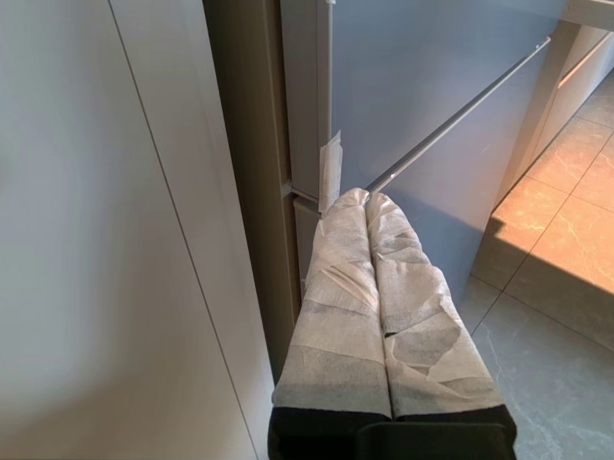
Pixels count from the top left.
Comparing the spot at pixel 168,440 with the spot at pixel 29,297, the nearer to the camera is the spot at pixel 29,297.
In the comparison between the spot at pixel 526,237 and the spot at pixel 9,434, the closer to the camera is the spot at pixel 9,434.
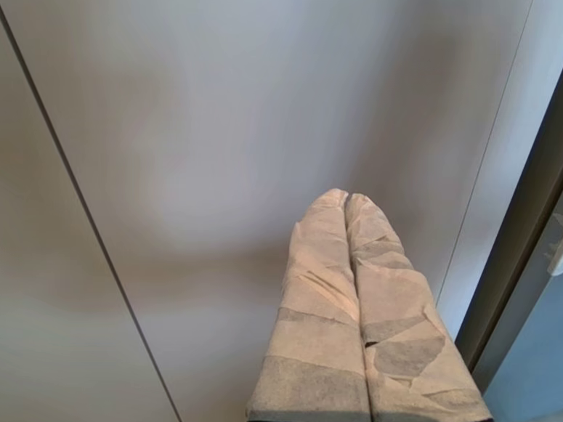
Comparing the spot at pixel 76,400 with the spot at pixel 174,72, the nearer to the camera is the spot at pixel 174,72.
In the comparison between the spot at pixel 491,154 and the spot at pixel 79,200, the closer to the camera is the spot at pixel 79,200.
